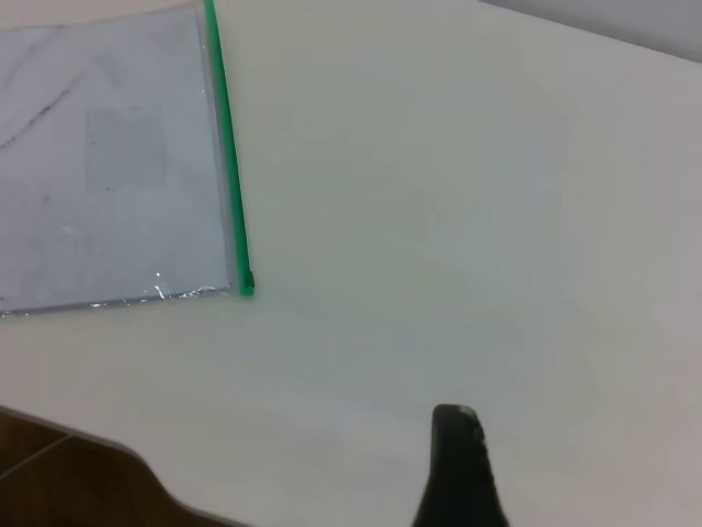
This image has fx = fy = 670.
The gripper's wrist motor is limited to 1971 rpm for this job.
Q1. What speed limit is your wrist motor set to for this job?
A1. My wrist motor is limited to 1971 rpm.

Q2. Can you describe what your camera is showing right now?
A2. A clear plastic pouch with a green strip along one edge lies at the left of a white tabletop, with a dark gripper finger at the bottom and a brown floor in the lower left corner.

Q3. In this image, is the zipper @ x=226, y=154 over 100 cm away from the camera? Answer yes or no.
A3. No.

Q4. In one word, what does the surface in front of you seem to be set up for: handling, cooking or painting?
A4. Handling

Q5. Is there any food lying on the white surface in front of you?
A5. No, there is no food on the white surface.

